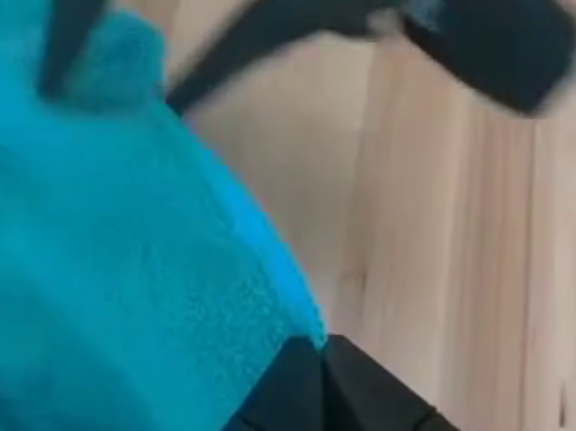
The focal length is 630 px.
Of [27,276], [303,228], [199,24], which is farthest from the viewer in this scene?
[199,24]

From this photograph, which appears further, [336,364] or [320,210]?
[320,210]

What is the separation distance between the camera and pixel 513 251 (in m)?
0.26

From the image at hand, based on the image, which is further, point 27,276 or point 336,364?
point 27,276

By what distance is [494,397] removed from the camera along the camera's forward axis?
9.23 inches

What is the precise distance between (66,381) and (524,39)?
15.9 cm

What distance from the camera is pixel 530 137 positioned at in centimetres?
27.9

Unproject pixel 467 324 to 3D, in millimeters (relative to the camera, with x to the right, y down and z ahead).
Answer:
(69, 42, 243)

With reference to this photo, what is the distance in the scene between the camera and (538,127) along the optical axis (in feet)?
0.92

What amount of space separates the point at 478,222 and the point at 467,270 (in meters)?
0.02

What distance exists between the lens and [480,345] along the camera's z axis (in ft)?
0.79

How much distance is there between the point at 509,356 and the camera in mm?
241

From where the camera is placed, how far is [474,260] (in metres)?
0.25

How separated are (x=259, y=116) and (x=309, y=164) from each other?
0.03 meters

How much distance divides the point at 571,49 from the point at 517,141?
0.409ft

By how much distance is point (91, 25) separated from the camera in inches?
6.47

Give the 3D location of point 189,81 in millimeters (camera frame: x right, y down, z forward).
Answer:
(-27, -36, 170)

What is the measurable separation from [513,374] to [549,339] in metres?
0.02

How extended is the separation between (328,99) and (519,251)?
0.329ft

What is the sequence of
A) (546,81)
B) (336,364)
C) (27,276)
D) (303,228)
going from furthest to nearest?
(303,228) → (27,276) → (546,81) → (336,364)

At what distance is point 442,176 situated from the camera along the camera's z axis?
26.5 cm

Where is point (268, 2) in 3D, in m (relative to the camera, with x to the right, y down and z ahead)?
(-0.005, -0.053, 0.158)

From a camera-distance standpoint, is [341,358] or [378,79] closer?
[341,358]
